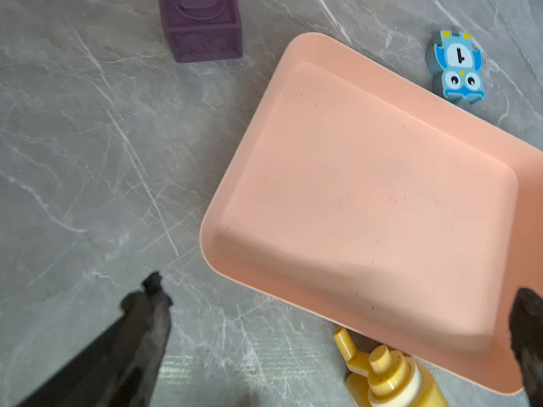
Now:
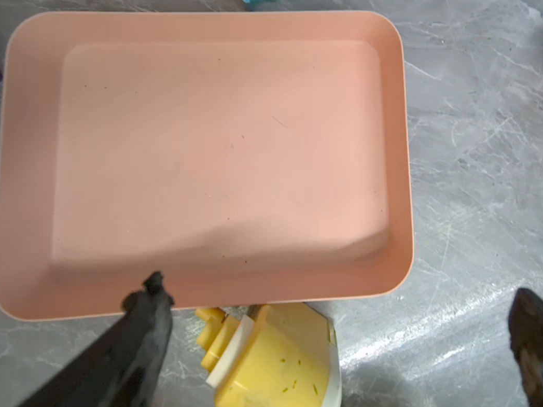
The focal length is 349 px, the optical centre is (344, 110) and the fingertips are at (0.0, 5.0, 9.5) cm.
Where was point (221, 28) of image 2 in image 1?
[421, 105]
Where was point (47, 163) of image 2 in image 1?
[253, 141]
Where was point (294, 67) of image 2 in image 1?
[455, 161]
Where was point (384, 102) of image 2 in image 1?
[515, 224]
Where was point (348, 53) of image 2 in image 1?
[496, 171]
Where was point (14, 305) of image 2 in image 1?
[207, 249]
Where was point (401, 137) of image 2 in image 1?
[538, 265]
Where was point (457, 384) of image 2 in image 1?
out of view
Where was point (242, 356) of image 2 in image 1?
[424, 397]
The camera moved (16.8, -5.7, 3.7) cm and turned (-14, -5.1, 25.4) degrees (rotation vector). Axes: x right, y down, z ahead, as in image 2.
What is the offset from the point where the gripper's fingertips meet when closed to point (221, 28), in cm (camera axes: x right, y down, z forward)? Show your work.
In image 1: (421, 105)
Lens distortion: small
With the camera's turn undone = (421, 105) rotated by (14, 5.1, -25.4) degrees = (428, -23)
Shift in x = 428 - 221 = 207 px
Pixels from centre = 428 - 344 = 84 px
Depth = (focal length * move right - pixels from centre * move ahead) / shift = (349 * 16.8 - 84 * 3.7) / 207 = (5863.2 - 310.8) / 207 = 5552.4 / 207 = 26.8 cm
Right of the camera ~ -9.4 cm
Down from the camera ~ -5.9 cm
Offset = (right, down, depth) - fingertips = (-9.4, -5.9, 26.8) - (0.0, 5.0, 9.5) = (-9.4, -10.9, 17.3) cm
If I closed now, would that point be between the fingertips? no
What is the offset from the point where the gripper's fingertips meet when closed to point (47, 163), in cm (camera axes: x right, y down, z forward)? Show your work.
In image 1: (253, 141)
Lens distortion: small
With the camera's turn undone = (253, 141) rotated by (14, 5.1, -25.4) degrees = (288, 87)
Shift in x = 288 - 47 = 241 px
Pixels from centre = 288 - 344 = -56 px
Depth = (focal length * move right - pixels from centre * move ahead) / shift = (349 * 16.8 - (-56) * 3.7) / 241 = (5863.2 - (-207.2)) / 241 = 6070.4 / 241 = 25.2 cm
Right of the camera ~ -21.4 cm
Down from the camera ~ 3.6 cm
Offset = (right, down, depth) - fingertips = (-21.4, 3.6, 25.2) - (0.0, 5.0, 9.5) = (-21.4, -1.4, 15.7) cm
If I closed now, would that point be between the fingertips? no
